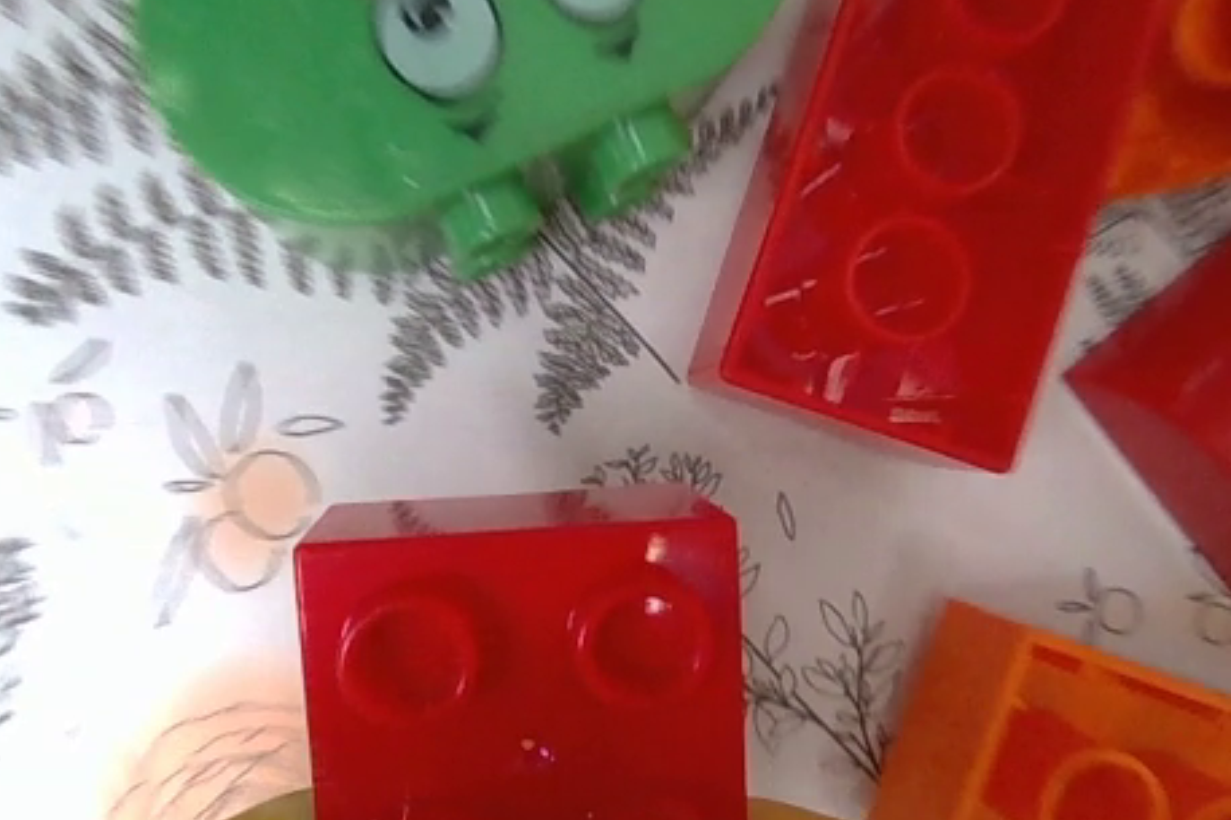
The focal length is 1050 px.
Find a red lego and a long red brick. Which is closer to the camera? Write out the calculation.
Red lego: pixel (530, 775), depth ≈ 7.3 cm
Long red brick: pixel (934, 157), depth ≈ 10.7 cm
Compare the depths: 7.3 < 10.7
Closer to the camera: red lego
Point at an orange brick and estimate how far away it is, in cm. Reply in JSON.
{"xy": [1135, 815], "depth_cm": 10.9}
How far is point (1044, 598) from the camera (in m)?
0.130
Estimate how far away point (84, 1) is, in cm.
12.3
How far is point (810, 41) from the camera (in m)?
0.115
